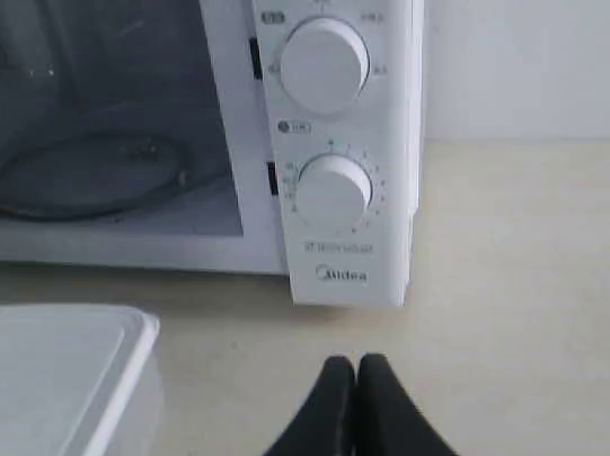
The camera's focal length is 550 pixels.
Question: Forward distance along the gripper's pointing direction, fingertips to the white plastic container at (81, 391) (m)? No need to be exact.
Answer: 0.15 meters

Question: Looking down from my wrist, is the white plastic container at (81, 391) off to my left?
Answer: yes

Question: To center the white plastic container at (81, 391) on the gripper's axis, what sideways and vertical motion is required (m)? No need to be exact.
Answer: left: 0.14 meters, down: 0.10 meters

